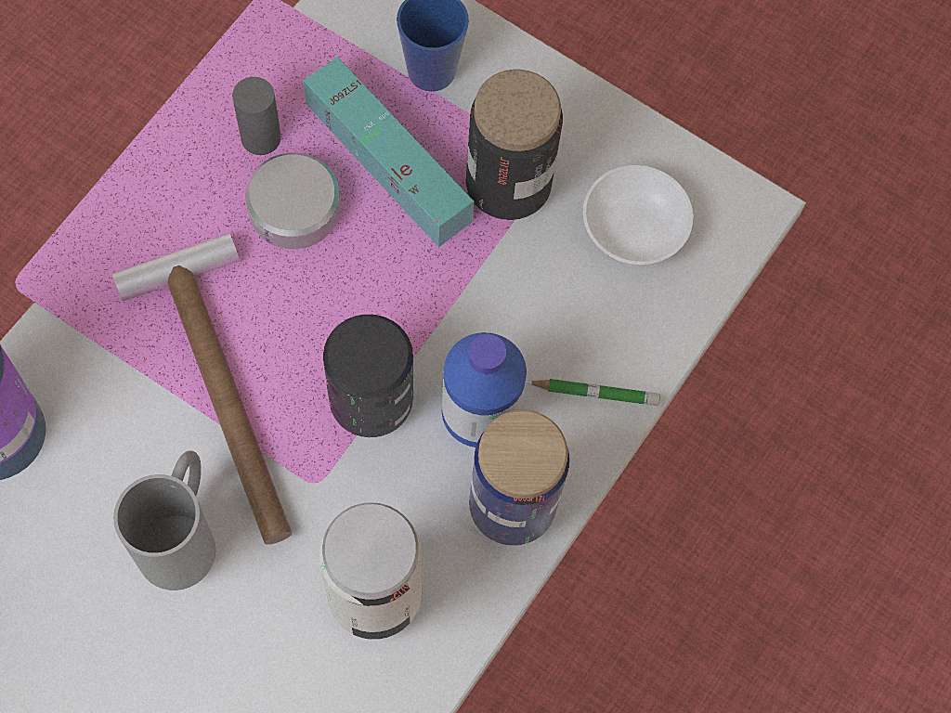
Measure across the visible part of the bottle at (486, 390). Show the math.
Actual size ≈ 6.6 cm
Endpoints: (443, 388), (523, 392)
Size in pixels = sqrt((523 - 443)^2 + (392 - 388)^2) = 80 px
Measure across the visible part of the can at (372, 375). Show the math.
Actual size ≈ 7.1 cm
Endpoints: (325, 375), (412, 375)
Size in pixels = 412 - 325 = 87 px
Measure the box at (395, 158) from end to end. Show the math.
Actual size ≈ 20.2 cm
Endpoints: (315, 71), (461, 229)
Size in pixels = sqrt((461 - 315)^2 + (229 - 71)^2) = 215 px
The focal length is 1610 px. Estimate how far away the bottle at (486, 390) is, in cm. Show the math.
Distance from the camera = focal length * actual size / size in pixels = 1610 * 6.6 / 80 = 132.8 cm
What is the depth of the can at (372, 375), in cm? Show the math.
Distance from the camera = focal length * actual size / size in pixels = 1610 * 7.1 / 87 = 131.4 cm
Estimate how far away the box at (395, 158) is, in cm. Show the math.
Distance from the camera = focal length * actual size / size in pixels = 1610 * 20.2 / 215 = 151.3 cm
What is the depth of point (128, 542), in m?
1.30
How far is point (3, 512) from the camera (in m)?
1.38
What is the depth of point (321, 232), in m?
1.46
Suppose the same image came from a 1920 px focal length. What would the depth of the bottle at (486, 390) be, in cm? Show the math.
Distance from the camera = focal length * actual size / size in pixels = 1920 * 6.6 / 80 = 158.4 cm
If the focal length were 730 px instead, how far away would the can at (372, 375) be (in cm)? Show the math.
Distance from the camera = focal length * actual size / size in pixels = 730 * 7.1 / 87 = 59.6 cm
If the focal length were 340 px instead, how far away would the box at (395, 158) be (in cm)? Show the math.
Distance from the camera = focal length * actual size / size in pixels = 340 * 20.2 / 215 = 31.9 cm
